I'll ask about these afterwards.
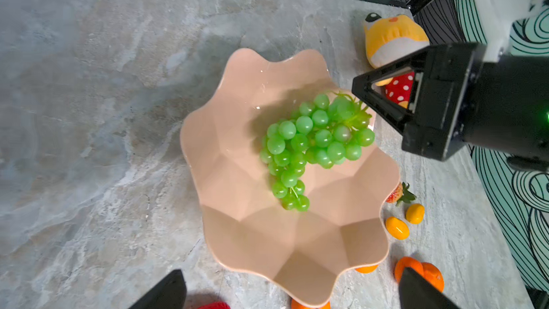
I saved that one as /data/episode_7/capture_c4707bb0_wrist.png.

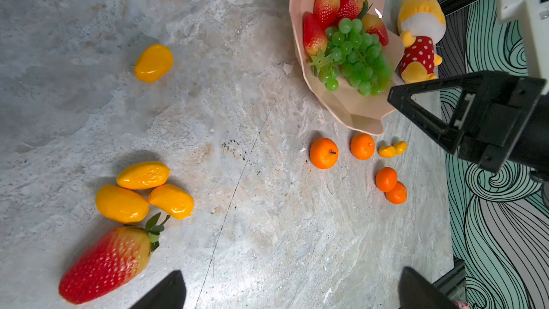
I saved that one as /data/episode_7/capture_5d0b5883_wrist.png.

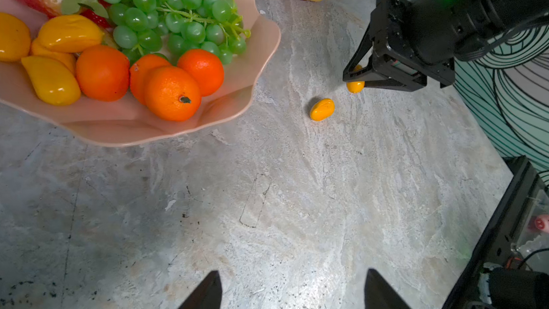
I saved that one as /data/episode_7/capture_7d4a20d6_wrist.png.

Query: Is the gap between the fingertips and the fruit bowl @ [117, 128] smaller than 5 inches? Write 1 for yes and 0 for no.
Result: 0
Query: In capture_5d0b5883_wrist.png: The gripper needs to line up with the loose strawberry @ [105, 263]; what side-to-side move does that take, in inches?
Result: Left 5.4 inches.
